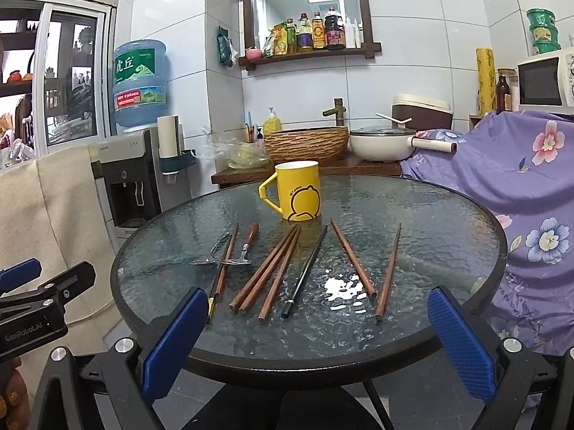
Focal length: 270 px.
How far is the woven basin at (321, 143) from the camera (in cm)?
117.0
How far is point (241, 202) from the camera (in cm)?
69.6
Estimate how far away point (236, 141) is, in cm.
119.8
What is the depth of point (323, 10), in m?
1.241
